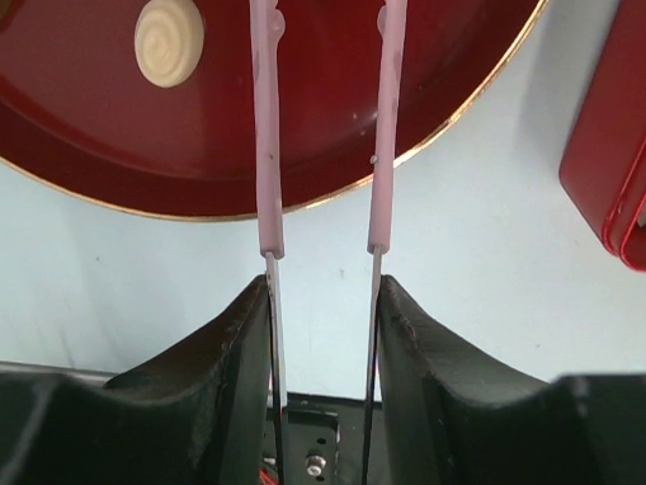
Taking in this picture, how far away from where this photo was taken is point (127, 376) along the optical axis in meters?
0.078

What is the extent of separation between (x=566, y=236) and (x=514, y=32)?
11.2 cm

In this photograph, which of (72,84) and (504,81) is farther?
(72,84)

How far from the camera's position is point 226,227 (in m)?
0.264

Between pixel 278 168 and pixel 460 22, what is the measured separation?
4.19 inches

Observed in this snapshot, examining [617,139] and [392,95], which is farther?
[617,139]

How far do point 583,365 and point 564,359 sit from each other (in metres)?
0.012

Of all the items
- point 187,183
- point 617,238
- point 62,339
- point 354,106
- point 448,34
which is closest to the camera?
point 617,238

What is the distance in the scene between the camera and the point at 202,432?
0.224ft

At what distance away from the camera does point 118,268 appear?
285 millimetres

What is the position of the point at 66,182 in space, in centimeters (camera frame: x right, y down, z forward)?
(-11.9, -2.8, 23.0)

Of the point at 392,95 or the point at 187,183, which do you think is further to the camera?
the point at 187,183

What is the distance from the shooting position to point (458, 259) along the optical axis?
256mm

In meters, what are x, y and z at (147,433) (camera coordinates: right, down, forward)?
(-0.017, 0.019, 0.050)

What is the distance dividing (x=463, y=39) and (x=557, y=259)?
122mm

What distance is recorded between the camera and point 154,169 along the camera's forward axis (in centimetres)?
24.5

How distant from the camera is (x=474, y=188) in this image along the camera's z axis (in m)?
0.234

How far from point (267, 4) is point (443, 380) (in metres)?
0.125

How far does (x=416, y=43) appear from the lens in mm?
199

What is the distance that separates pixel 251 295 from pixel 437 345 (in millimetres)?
51

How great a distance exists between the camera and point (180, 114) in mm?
230

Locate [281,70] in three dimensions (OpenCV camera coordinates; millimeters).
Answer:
(-18, -75, 213)

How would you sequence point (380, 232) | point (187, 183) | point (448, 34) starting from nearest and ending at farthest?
point (380, 232) < point (448, 34) < point (187, 183)
